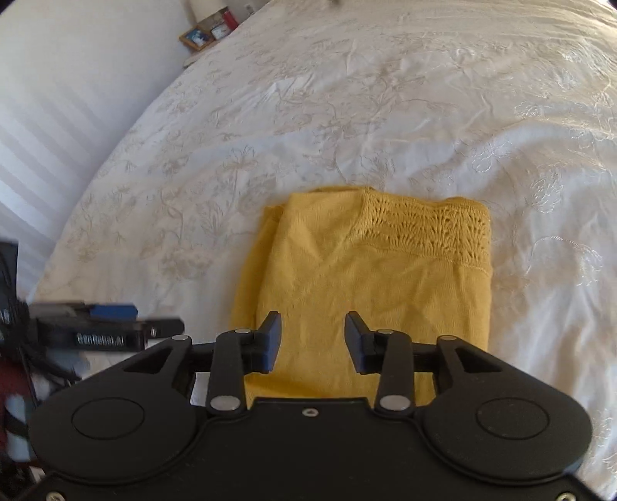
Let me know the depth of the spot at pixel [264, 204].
325 mm
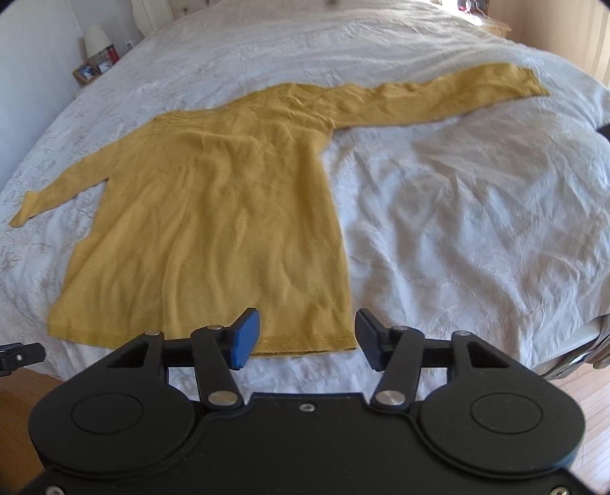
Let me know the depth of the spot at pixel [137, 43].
1254 mm
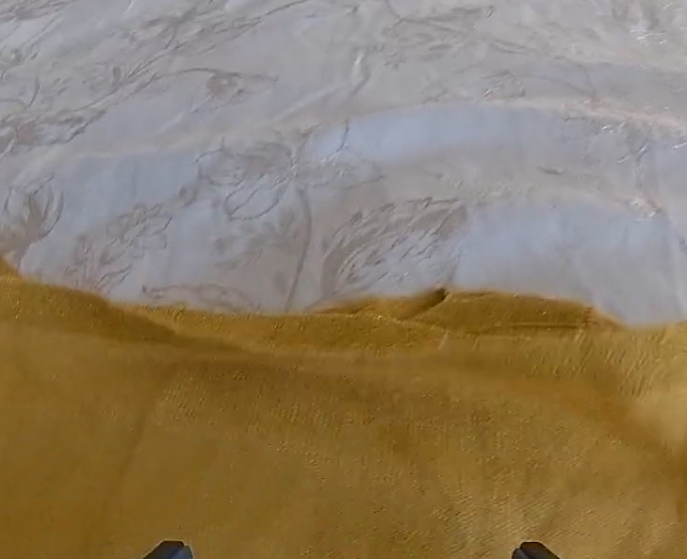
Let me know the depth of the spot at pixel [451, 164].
278 mm
